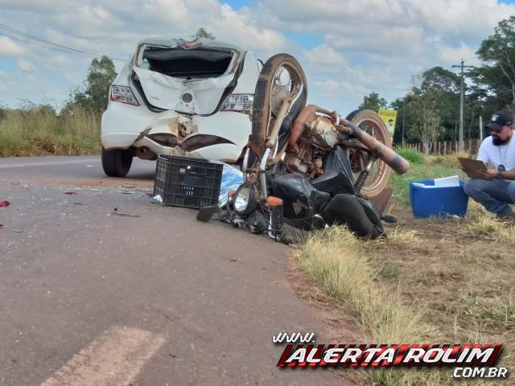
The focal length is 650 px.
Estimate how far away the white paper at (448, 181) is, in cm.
831.2
